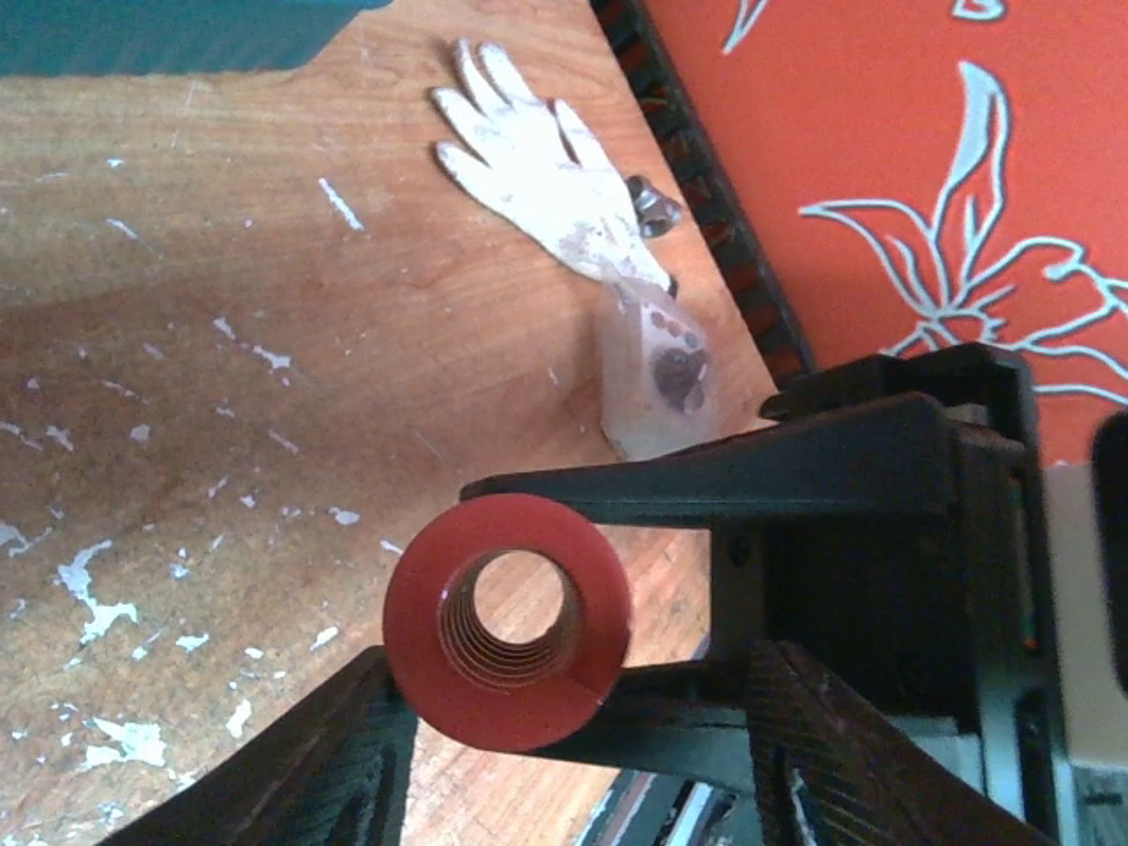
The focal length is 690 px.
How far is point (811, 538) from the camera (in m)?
0.147
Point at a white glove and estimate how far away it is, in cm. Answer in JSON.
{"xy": [541, 171], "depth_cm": 42.9}
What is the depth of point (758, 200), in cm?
66.8
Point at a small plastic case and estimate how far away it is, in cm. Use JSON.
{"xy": [660, 379], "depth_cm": 39.7}
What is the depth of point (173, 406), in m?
0.227
